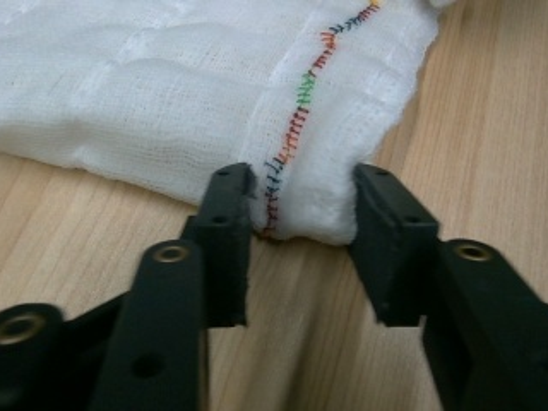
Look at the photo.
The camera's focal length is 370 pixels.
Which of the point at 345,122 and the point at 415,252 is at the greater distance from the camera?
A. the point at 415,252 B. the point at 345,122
B. the point at 345,122
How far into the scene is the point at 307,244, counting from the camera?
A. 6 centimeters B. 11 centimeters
B. 11 centimeters
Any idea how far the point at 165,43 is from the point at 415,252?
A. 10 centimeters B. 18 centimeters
A. 10 centimeters
